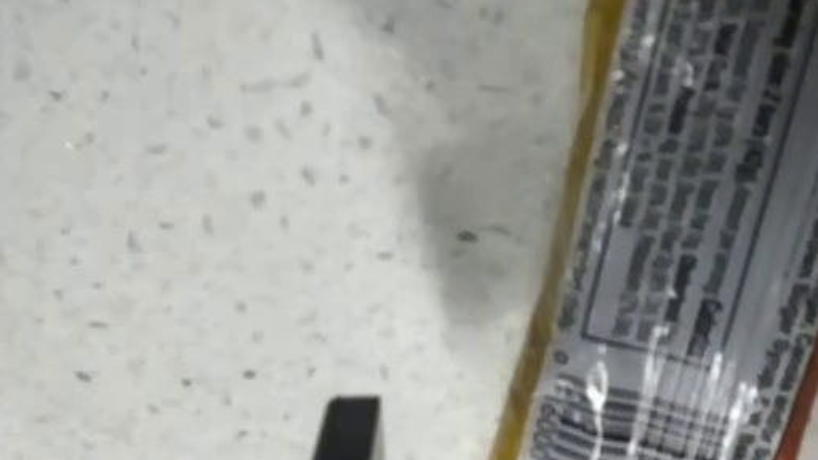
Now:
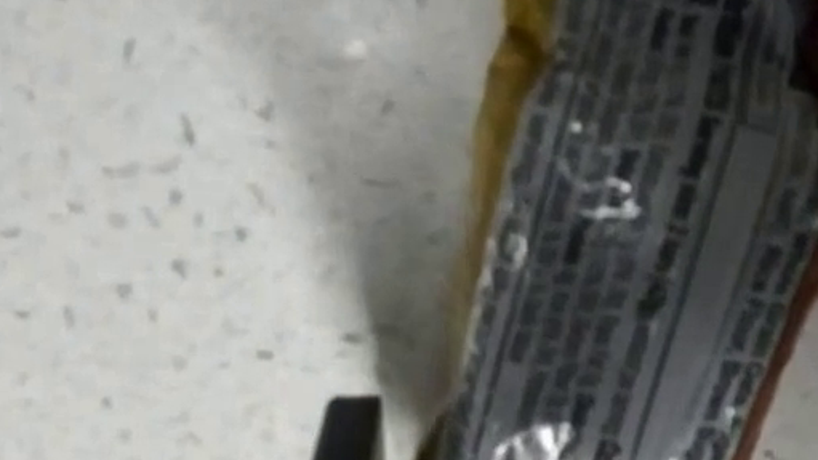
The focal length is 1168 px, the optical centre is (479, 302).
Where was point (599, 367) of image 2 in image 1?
[701, 229]
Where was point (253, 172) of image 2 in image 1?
[376, 83]
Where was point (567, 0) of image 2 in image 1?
out of view
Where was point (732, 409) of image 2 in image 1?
out of view
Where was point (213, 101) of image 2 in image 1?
[341, 18]
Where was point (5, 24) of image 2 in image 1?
out of view
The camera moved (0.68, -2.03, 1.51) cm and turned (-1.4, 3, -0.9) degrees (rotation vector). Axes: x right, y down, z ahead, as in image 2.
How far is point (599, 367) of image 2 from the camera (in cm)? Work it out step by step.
Same point in image 1: (701, 229)
Lens distortion: small
Corrected for the turn = (701, 229) rotated by (1.4, -3, 0.9) degrees = (640, 204)
Parallax in y = 204 - 367 = -163 px
Pixels from centre = 204 - 302 = -98 px
Depth = (focal length * move down - pixels from centre * move ahead) / parallax = (1168 * (-2.03) - (-98) * 1.51) / (-163) = (-2371.04 - (-147.98)) / (-163) = -2223.06 / (-163) = 13.6 cm
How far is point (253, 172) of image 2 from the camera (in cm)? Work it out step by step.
Same point in image 1: (376, 83)
Lens distortion: small
Corrected for the turn = (376, 83) rotated by (1.4, -3, 0.9) degrees = (317, 50)
Parallax in y = 50 - 172 = -122 px
Pixels from centre = 50 - 302 = -252 px
Depth = (focal length * move down - pixels from centre * move ahead) / parallax = (1168 * (-2.03) - (-252) * 1.51) / (-122) = (-2371.04 - (-380.52)) / (-122) = -1990.52 / (-122) = 16.3 cm
